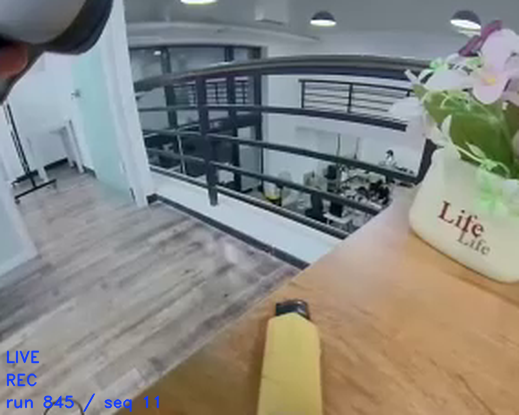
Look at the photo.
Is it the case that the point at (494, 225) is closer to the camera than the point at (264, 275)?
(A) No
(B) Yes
B

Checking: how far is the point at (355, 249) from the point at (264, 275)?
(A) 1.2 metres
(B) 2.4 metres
A

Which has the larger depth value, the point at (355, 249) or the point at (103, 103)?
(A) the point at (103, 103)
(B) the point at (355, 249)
A

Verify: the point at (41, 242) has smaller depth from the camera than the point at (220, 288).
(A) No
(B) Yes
A

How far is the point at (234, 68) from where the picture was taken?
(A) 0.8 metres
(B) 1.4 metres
B

